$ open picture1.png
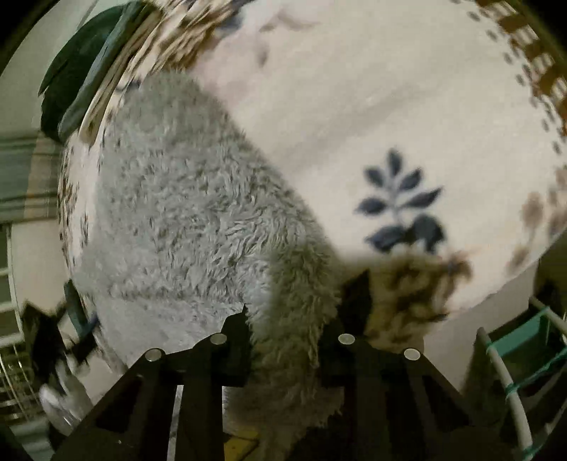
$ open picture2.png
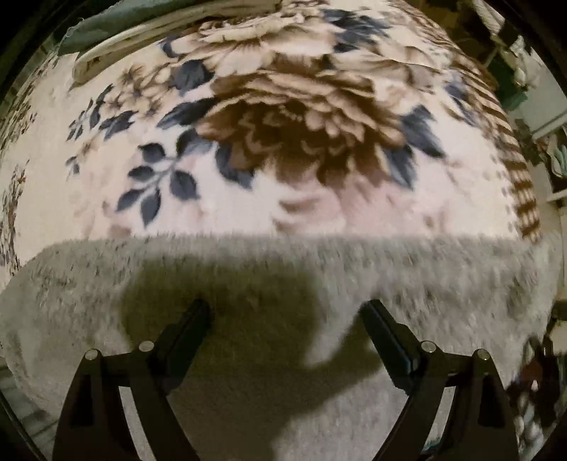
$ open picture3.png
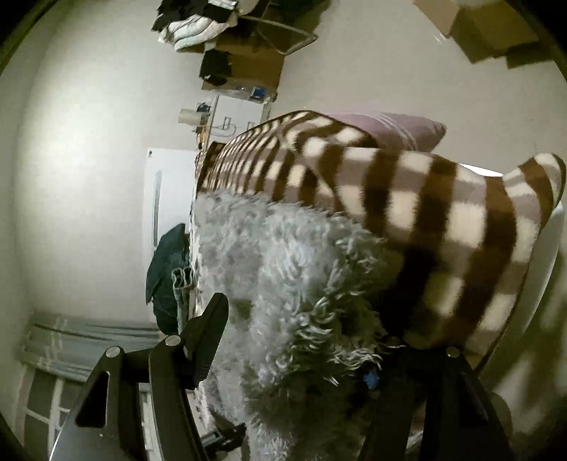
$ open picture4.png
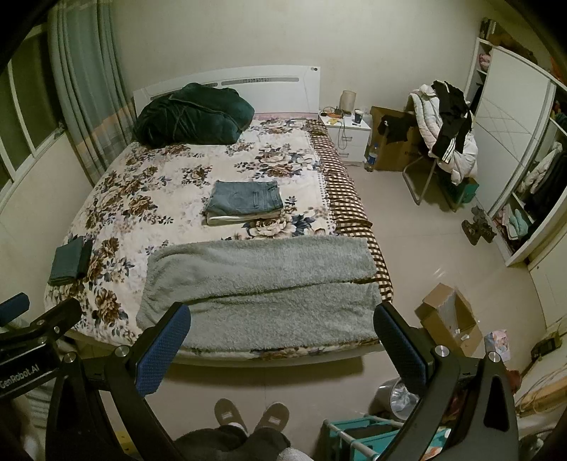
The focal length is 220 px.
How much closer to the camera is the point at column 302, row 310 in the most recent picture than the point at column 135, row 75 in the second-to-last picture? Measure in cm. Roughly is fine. 18 cm
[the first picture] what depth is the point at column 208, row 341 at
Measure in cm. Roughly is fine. 7 cm
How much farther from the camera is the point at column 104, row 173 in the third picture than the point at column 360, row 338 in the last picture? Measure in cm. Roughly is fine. 39 cm
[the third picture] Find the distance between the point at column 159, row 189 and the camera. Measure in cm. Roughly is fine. 161 cm
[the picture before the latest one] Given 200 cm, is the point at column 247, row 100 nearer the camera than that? yes
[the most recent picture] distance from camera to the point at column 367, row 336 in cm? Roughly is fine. 100 cm
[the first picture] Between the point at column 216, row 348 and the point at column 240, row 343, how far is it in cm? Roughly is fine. 1 cm
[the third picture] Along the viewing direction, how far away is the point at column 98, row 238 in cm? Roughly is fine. 148 cm
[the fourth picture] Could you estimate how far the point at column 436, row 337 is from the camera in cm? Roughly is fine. 169 cm
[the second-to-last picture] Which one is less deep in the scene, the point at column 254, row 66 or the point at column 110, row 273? the point at column 254, row 66
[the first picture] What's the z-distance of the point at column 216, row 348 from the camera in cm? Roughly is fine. 7 cm
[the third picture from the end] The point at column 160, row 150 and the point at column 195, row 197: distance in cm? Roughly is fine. 5 cm
